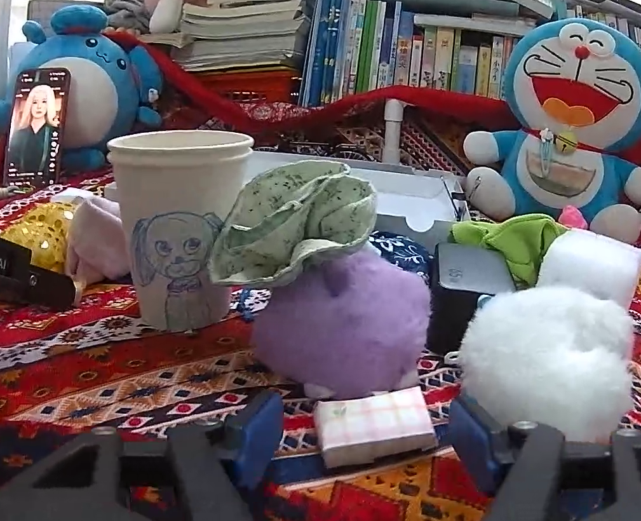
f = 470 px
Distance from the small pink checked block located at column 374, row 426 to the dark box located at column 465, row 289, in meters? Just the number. 0.090
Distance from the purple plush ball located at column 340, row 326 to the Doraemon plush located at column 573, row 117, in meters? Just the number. 0.374
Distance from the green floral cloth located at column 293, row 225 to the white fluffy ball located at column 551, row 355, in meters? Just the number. 0.122
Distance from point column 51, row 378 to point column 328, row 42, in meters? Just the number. 0.579
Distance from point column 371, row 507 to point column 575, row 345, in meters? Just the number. 0.100
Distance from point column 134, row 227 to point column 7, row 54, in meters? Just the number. 0.583
